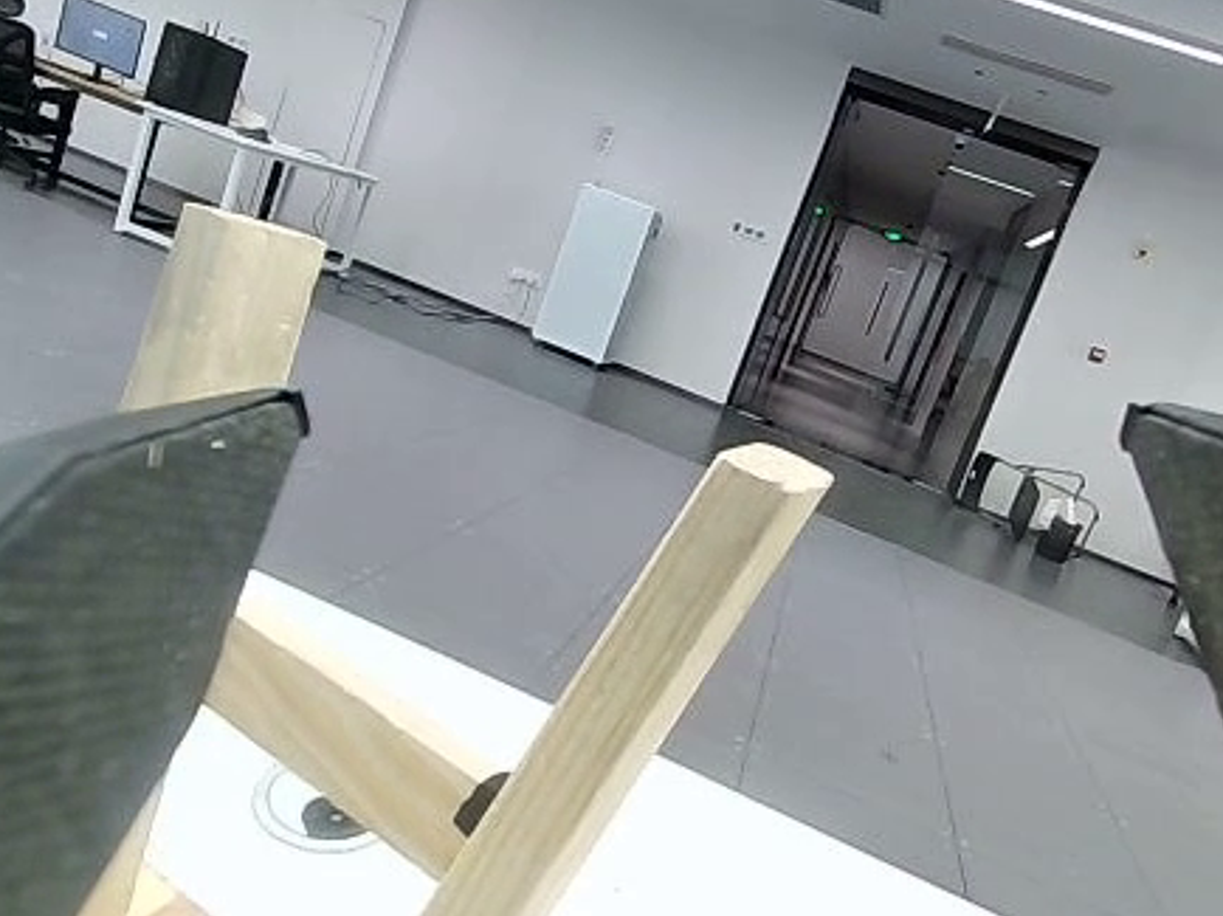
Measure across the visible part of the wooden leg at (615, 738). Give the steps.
True size ~ 2.3 cm
Edge pixels: (560, 701), (647, 759)
Size in pixels = sqrt((647 - 560)**2 + (759 - 701)**2) = 105 px
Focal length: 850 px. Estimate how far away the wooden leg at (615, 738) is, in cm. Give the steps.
Depth = focal length * true size / size in pixels = 850 * 2.3 / 105 = 18.6 cm
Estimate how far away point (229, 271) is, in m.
0.224
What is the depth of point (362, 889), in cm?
32.0
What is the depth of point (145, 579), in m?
0.068
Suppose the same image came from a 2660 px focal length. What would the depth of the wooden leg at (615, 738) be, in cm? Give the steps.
Depth = focal length * true size / size in pixels = 2660 * 2.3 / 105 = 58.3 cm
